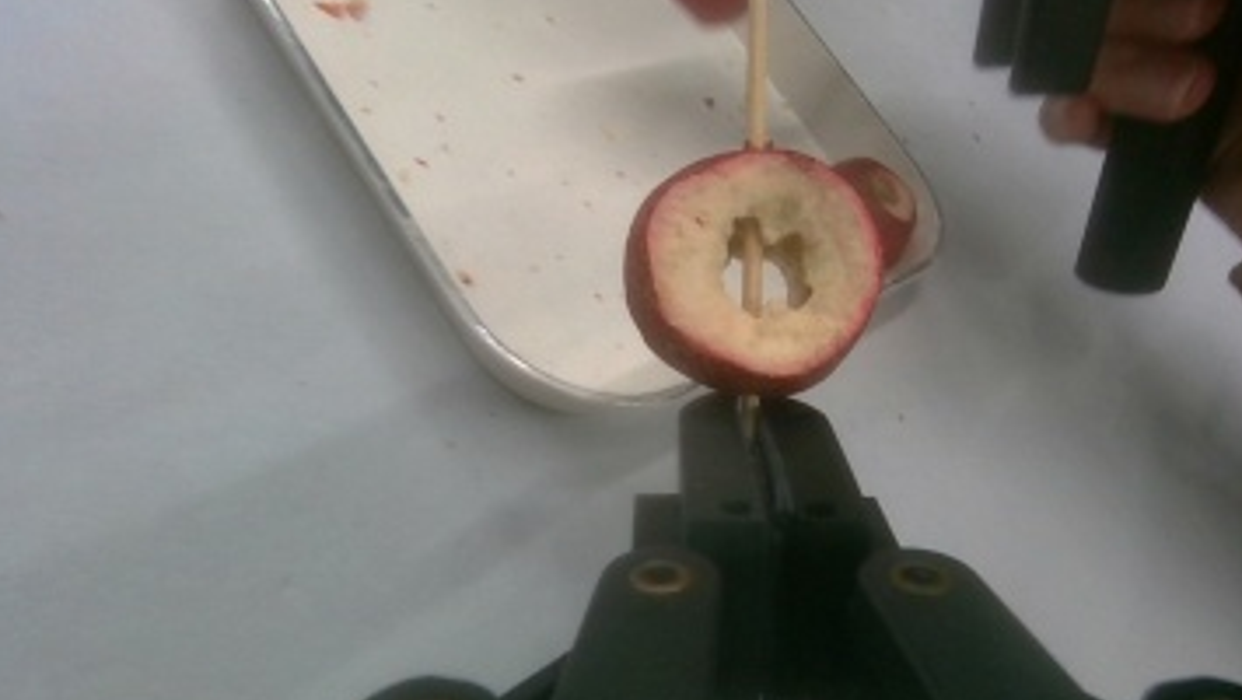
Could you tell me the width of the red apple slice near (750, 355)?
About 29mm, judging by the image.
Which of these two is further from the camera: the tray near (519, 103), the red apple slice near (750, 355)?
The tray is further away.
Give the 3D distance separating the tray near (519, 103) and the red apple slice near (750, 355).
Around 119mm.
